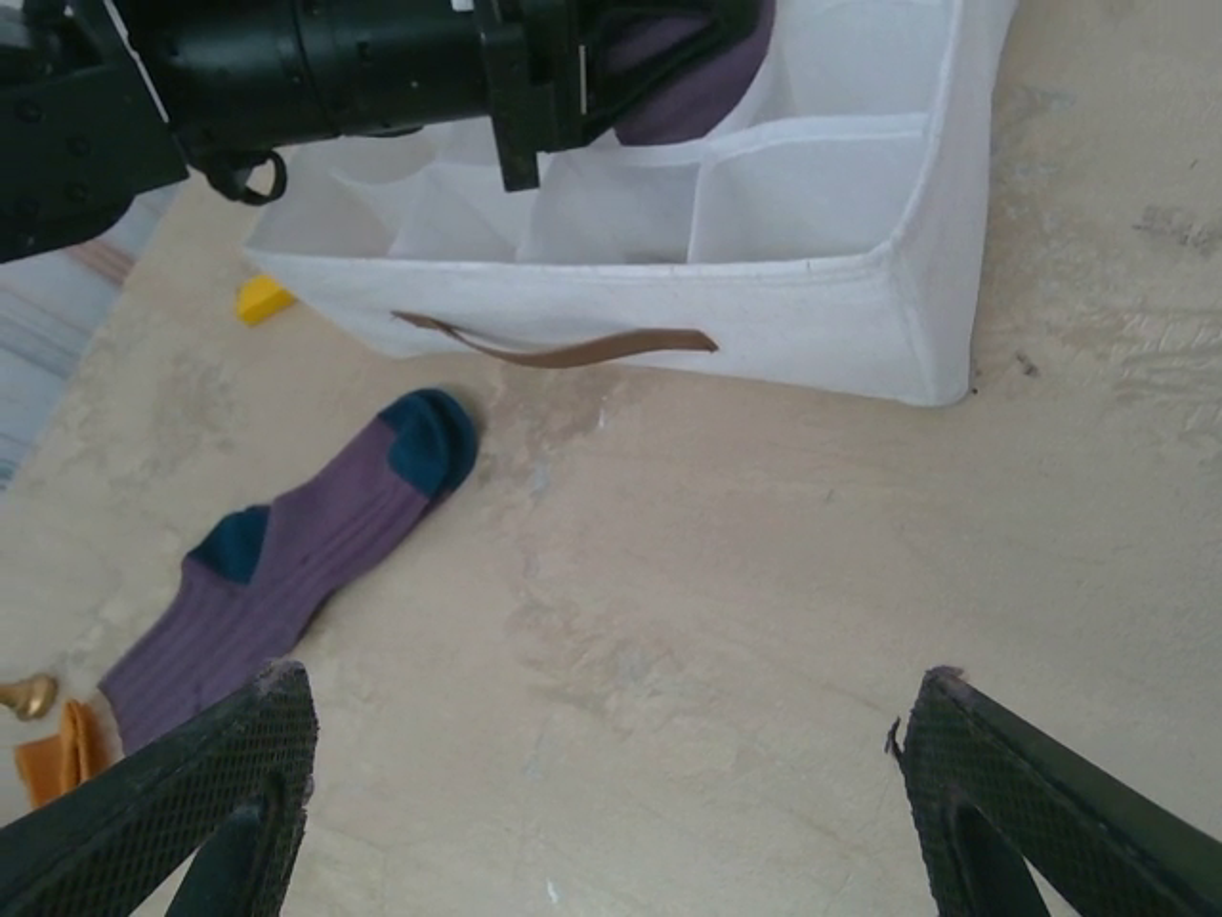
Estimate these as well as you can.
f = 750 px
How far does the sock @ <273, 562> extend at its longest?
267 mm.
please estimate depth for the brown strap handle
306 mm.
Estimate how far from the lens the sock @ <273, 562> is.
414 mm.
